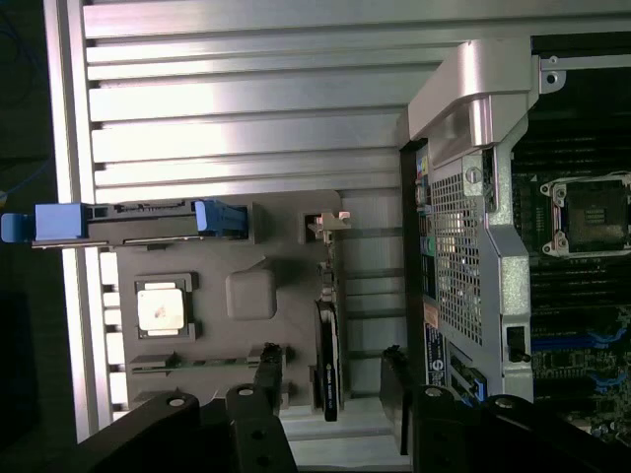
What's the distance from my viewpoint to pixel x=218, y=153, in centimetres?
37.7

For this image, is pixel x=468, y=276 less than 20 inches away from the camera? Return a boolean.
True

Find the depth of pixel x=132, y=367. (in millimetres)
352

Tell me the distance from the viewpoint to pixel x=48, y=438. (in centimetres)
124.7

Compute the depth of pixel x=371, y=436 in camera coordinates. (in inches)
15.3

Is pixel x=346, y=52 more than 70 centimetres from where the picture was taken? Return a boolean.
False

